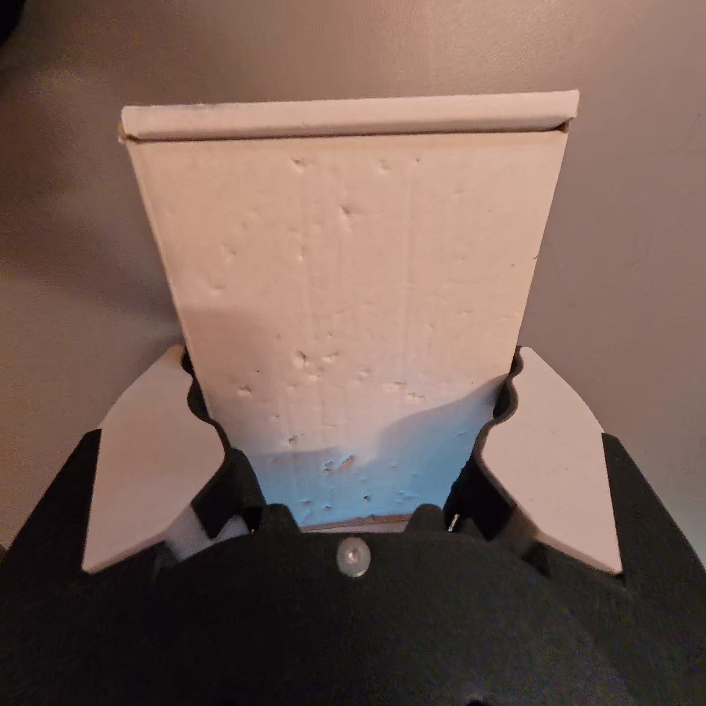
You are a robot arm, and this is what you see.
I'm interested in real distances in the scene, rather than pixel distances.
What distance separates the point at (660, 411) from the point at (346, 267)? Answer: 23.1 cm
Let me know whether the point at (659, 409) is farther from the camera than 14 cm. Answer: yep
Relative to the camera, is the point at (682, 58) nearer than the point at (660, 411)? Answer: yep
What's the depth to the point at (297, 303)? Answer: 8.7 cm
